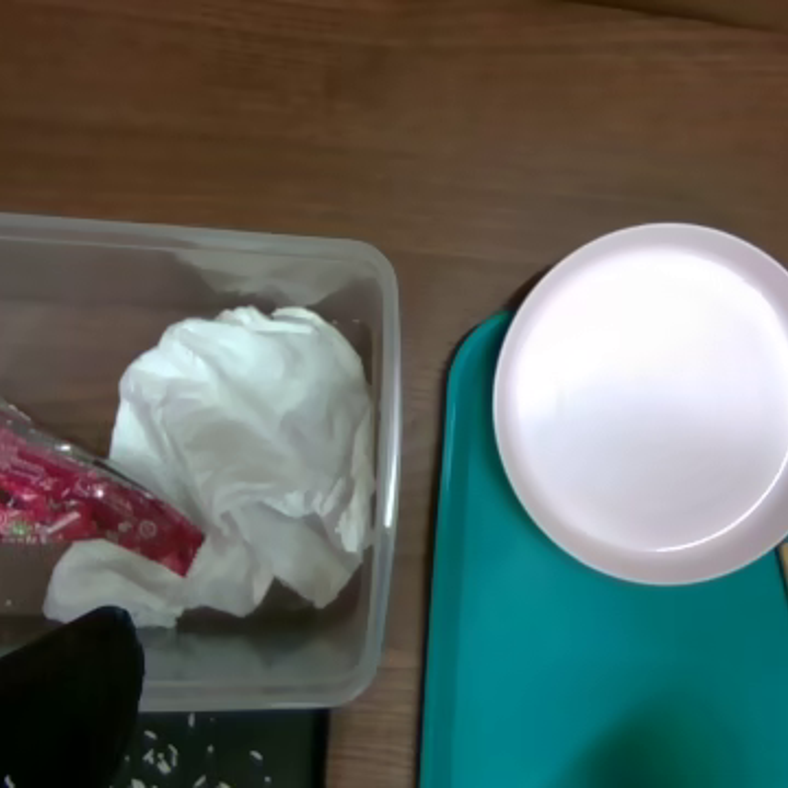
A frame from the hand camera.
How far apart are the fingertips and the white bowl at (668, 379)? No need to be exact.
Around 31 centimetres to the white bowl at (668, 379).

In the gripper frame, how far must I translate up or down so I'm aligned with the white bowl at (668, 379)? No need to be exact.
For the arm to point straight at the white bowl at (668, 379), its up/down shift in gripper coordinates is 9 centimetres down.

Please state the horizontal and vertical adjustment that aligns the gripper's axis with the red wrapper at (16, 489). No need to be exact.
You'd move 22 centimetres to the left and 11 centimetres down.

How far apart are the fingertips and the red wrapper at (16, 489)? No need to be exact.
Around 31 centimetres to the red wrapper at (16, 489).

